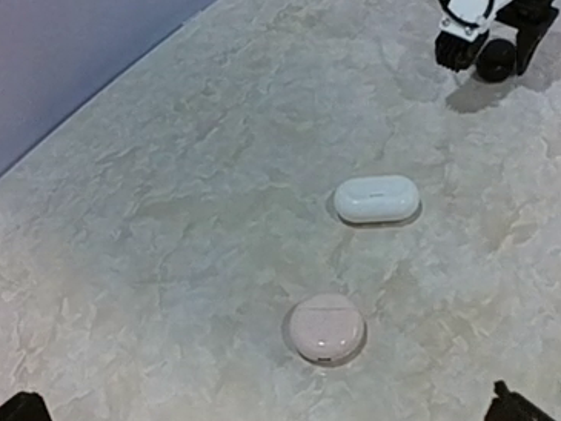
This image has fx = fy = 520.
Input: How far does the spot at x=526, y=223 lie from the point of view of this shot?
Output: 38.2cm
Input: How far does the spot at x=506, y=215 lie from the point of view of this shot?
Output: 39.0cm
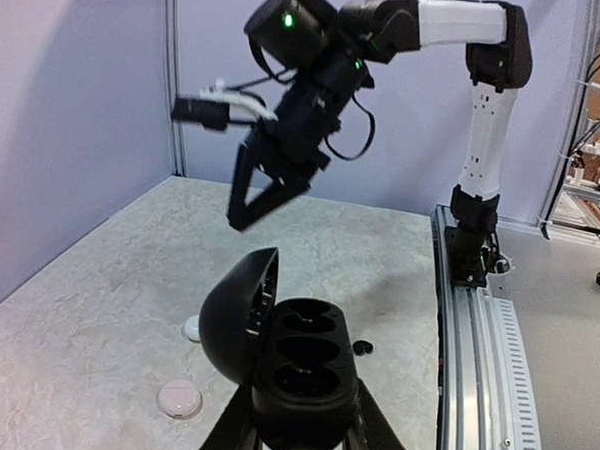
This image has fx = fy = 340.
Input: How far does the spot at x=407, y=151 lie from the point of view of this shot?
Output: 77.4cm
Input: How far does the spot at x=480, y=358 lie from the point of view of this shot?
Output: 41.6cm
